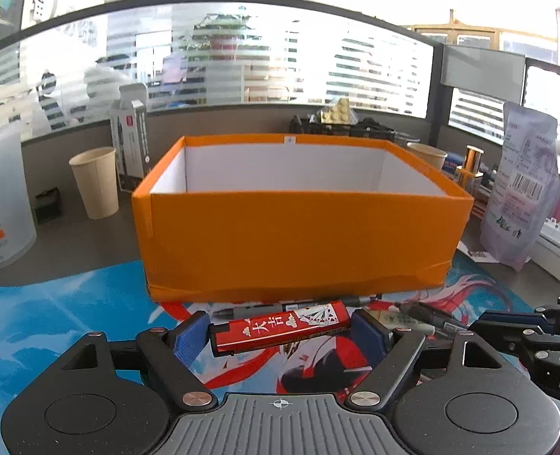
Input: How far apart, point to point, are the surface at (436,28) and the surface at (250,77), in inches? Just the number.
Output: 190.4
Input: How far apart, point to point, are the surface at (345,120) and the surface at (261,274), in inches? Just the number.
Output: 17.0
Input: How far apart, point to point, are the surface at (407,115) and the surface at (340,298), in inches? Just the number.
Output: 22.0
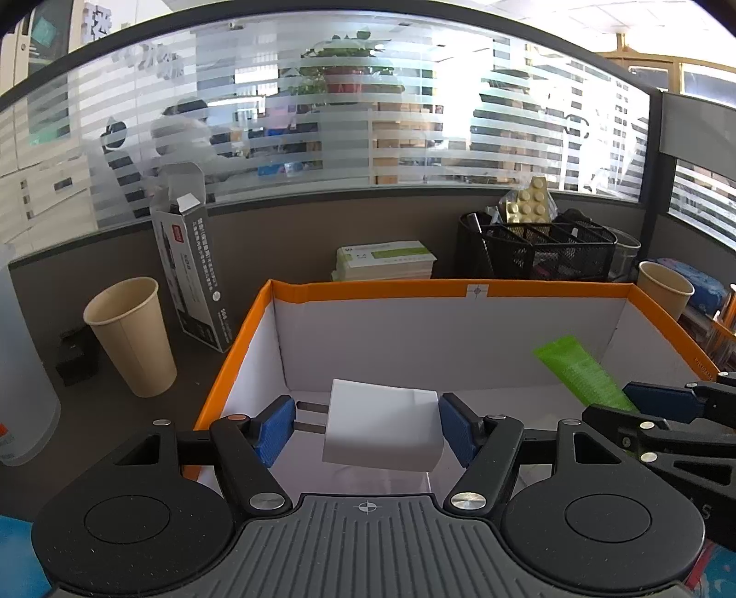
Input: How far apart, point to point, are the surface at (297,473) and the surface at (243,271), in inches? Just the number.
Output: 9.0
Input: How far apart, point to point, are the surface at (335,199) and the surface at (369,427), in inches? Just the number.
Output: 10.4
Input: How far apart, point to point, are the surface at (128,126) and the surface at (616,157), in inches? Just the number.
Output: 25.1
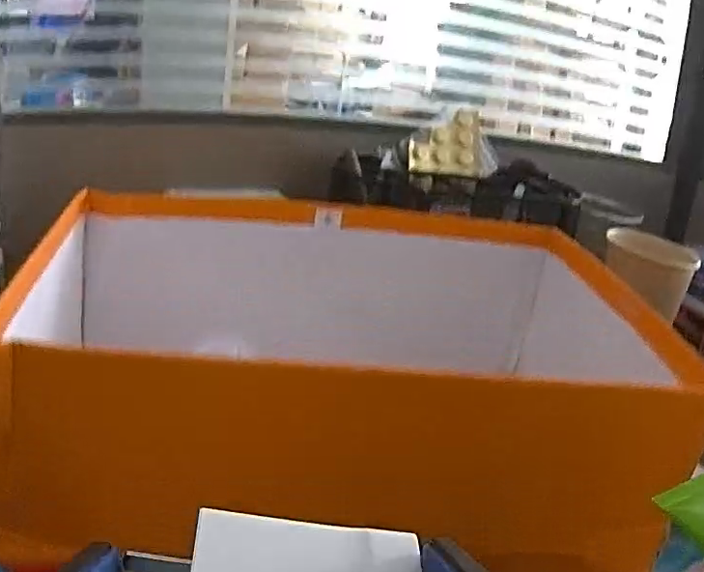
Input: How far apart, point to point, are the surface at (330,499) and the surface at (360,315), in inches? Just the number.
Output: 7.9
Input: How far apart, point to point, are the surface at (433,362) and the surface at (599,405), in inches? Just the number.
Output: 8.4
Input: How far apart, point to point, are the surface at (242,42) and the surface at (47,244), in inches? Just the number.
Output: 11.0
